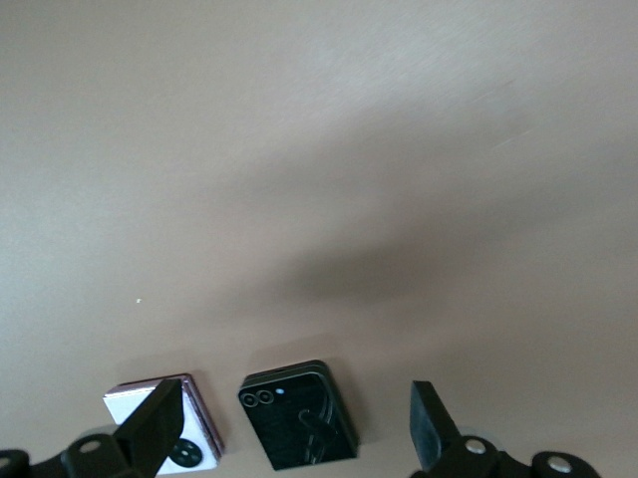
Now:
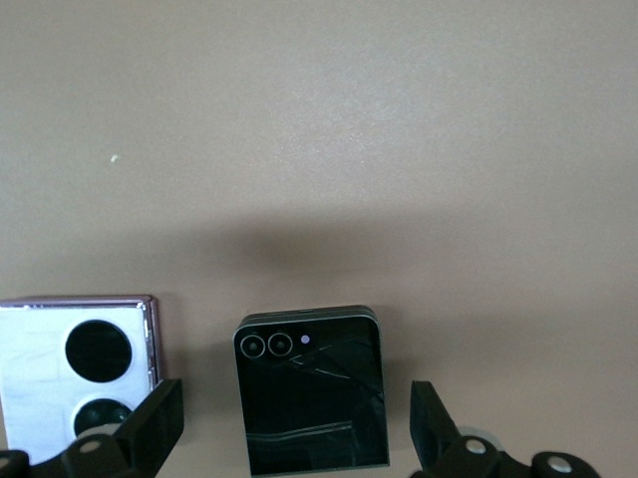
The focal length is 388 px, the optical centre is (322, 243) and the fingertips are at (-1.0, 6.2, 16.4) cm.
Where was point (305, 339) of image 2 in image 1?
[279, 391]
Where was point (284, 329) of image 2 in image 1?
[265, 387]
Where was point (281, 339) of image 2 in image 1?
[265, 393]
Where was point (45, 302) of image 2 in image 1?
[129, 388]
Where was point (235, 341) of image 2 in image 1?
[239, 398]
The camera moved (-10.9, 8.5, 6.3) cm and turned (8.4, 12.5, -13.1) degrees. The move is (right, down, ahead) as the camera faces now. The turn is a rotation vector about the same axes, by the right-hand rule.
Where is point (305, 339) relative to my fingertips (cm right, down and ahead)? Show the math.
In image 1: (279, 391)
Lens distortion: small
Without the rotation = (279, 391) rotated by (-8.4, -12.5, 13.1) degrees = (139, 446)
Parallax in x = 139 - 305 = -166 px
Pixels from centre = 139 - 322 = -183 px
Depth = (focal length · move right - pixels from centre · move ahead) / parallax = (388 · (-10.9) - (-183) · 6.3) / (-166) = (-4229.2 - (-1152.9)) / (-166) = -3076.3 / (-166) = 18.5 cm
Right of the camera = (x - centre x) · depth / focal length = (305 - 322) · 18.5 / 388 = -0.8 cm
Down from the camera = (y - centre y) · depth / focal length = (339 - 243) · 18.5 / 388 = 4.6 cm
Offset = (right, down, depth) - fingertips = (-0.8, 4.6, 18.5) - (-1.0, 6.2, 16.4) = (0.2, -1.6, 2.1) cm
If I closed now, would that point be between the fingertips? no
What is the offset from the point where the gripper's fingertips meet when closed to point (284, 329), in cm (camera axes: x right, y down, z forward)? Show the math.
In image 1: (265, 387)
Lens distortion: small
Without the rotation = (265, 387) rotated by (-8.4, -12.5, 13.1) degrees = (124, 439)
Parallax in x = 124 - 284 = -160 px
Pixels from centre = 124 - 322 = -198 px
Depth = (focal length · move right - pixels from centre · move ahead) / parallax = (388 · (-10.9) - (-198) · 6.3) / (-160) = (-4229.2 - (-1247.4)) / (-160) = -2981.8 / (-160) = 18.6 cm
Right of the camera = (x - centre x) · depth / focal length = (284 - 322) · 18.6 / 388 = -1.8 cm
Down from the camera = (y - centre y) · depth / focal length = (329 - 243) · 18.6 / 388 = 4.1 cm
Offset = (right, down, depth) - fingertips = (-1.8, 4.1, 18.6) - (-1.0, 6.2, 16.4) = (-0.8, -2.1, 2.2) cm
If I closed now, would that point be between the fingertips? no
